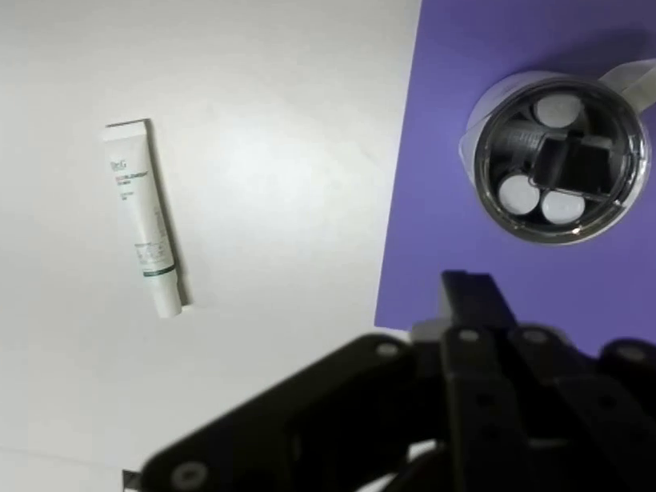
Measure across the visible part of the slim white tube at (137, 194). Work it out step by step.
Actual span ≈ 14.2 cm
Edges: (122, 124), (163, 317)
Apparent span = √((163 - 122)² + (317 - 124)²) = 197 px
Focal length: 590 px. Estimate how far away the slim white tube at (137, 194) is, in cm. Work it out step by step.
Depth = focal length × actual span / apparent span = 590 × 14.2 / 197 = 42.5 cm
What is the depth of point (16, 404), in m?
0.51
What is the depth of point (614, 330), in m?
0.42
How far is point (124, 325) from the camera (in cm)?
47.0
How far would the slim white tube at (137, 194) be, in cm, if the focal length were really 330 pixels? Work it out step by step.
Depth = focal length × actual span / apparent span = 330 × 14.2 / 197 = 23.8 cm
